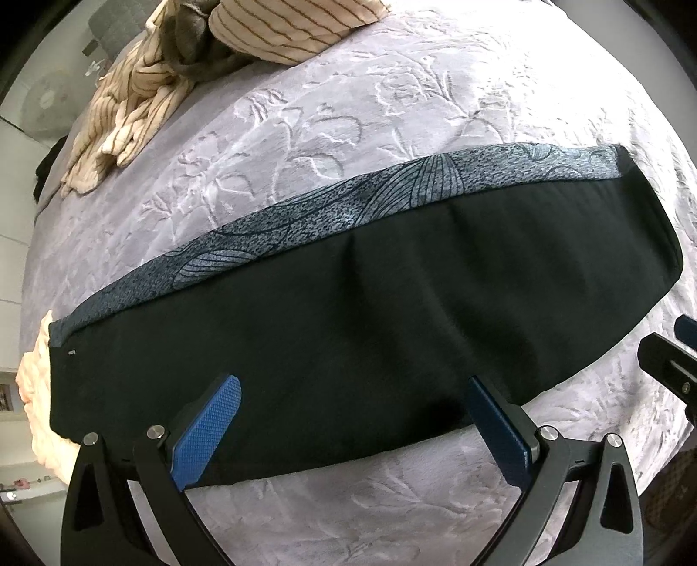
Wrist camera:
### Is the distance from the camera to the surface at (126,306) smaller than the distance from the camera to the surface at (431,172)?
Nope

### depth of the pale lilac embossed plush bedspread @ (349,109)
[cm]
The camera is 17.1 centimetres from the pale lilac embossed plush bedspread @ (349,109).

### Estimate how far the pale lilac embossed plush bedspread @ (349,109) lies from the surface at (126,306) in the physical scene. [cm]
Straight line: 26.5 centimetres.

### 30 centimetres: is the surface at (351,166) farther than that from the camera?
Nope

